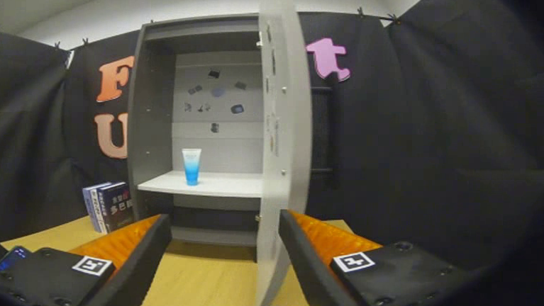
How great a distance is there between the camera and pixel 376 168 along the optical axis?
86.0cm

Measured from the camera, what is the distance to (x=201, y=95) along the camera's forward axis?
0.834 meters

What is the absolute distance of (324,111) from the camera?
0.859 meters

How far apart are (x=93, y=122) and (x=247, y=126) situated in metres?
0.811

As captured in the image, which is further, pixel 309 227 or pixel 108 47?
pixel 108 47

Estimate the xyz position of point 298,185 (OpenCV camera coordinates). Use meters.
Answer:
(0.020, 0.027, 0.163)

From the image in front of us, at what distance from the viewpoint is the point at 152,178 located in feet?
2.223

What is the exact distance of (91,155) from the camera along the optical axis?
929 mm

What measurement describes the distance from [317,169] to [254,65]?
1.682 ft

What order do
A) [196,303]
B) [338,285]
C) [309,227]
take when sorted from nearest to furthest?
[338,285] → [309,227] → [196,303]

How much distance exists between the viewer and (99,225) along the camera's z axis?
67.4cm

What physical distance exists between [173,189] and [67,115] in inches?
37.62

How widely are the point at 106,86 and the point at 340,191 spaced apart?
3.980 ft

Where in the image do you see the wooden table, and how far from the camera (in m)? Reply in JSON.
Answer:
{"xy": [204, 291], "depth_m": 0.485}

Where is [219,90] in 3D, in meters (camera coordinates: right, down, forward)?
(-0.194, -0.274, 0.837)

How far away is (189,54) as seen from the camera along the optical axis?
81.1 centimetres

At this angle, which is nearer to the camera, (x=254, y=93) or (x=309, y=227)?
(x=309, y=227)

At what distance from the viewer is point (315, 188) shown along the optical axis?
879mm

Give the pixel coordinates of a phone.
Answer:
(10,258)

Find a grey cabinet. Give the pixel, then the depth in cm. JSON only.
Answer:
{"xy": [152, 114], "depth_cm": 66.2}
